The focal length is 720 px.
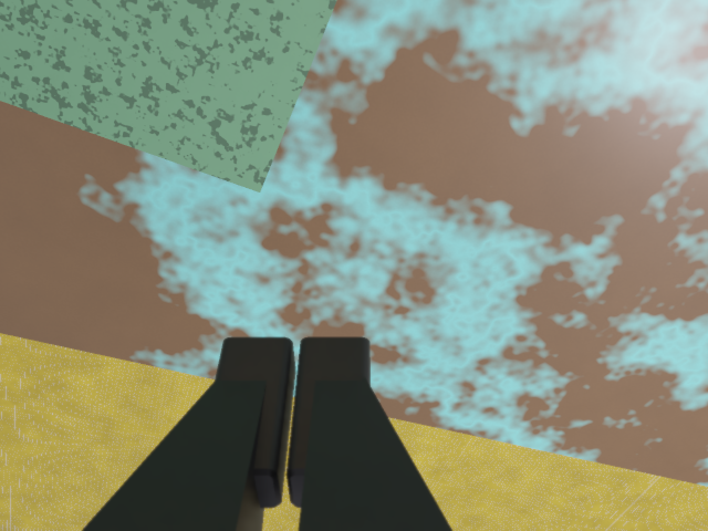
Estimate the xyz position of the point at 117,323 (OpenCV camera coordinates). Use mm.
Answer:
(-92, 23, 285)

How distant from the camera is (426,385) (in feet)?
0.992

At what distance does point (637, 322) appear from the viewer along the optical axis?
27.5cm

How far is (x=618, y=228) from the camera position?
24.7cm

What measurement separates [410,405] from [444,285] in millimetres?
70

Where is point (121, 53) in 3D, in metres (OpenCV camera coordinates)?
(-0.067, -0.062, 0.213)

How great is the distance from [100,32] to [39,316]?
12.5 centimetres

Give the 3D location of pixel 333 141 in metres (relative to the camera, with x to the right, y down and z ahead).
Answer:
(-0.006, -0.039, 0.229)

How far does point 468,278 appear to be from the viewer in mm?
264

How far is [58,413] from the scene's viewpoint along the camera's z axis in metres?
1.489

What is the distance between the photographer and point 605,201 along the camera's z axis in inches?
9.45

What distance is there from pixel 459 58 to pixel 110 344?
0.179m

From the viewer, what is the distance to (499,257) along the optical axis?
0.843 feet

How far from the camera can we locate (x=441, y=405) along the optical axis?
310 mm

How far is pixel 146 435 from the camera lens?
1.527 metres

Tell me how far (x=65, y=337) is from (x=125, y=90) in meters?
0.118

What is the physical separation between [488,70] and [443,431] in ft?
4.410
